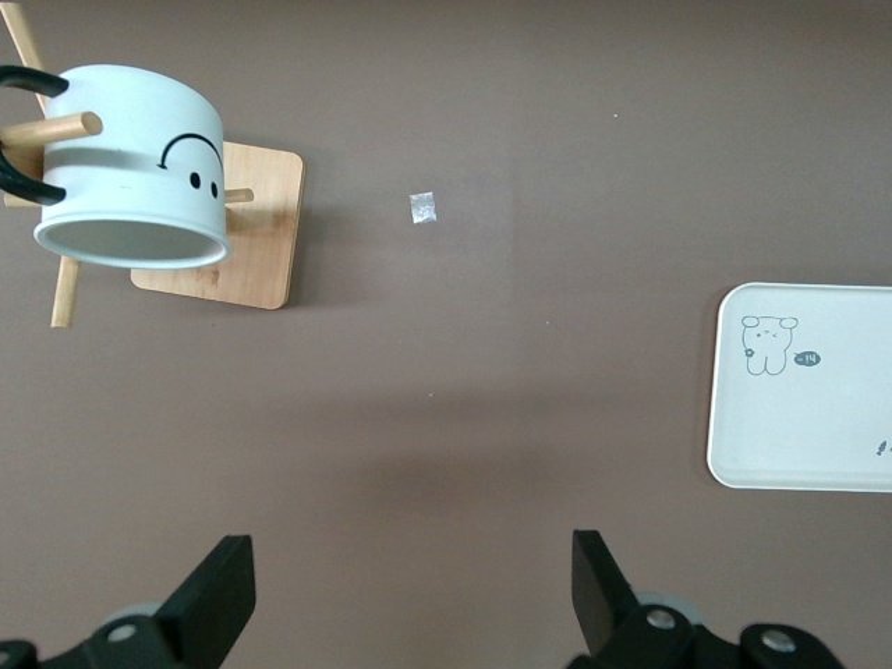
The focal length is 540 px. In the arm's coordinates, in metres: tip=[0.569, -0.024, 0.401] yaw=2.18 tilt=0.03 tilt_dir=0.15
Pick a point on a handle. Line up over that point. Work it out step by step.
Handle: pixel (38, 82)
Where the gripper would land: (445, 356)
Gap right in the image ≈ -0.186 m
Gap up in the image ≈ 0.180 m
Image right, in the arm's axes = (cos(yaw), sin(yaw)) = (cos(2.18), sin(2.18)) = (-0.572, 0.820)
Image up, in the arm's axes = (-sin(yaw), cos(yaw)) = (-0.820, -0.572)
Move = gap right × image right + gap up × image up = -0.186 × (-0.572, 0.820) + 0.180 × (-0.820, -0.572) = (-0.041, -0.255) m
Goal = tip + move = (0.569, -0.024) + (-0.041, -0.255) = (0.528, -0.279) m
Distance to move = √((-0.041)² + (-0.255)²) = 0.258 m
Already lined up (within 0.02 m)? 0.258 ≥ 0.02, so no
